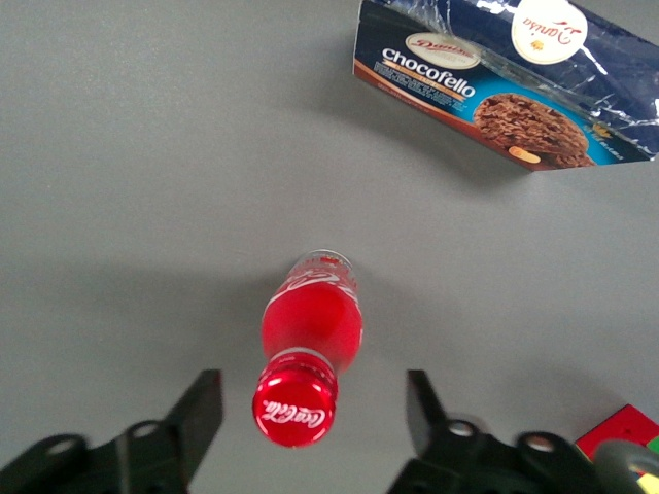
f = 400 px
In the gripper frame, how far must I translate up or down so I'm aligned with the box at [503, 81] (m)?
0.131 up
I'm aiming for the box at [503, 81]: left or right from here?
right
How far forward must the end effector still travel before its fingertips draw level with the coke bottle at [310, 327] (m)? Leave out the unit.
0.011
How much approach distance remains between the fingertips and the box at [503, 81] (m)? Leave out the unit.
0.065
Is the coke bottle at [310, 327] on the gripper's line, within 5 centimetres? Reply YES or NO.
YES
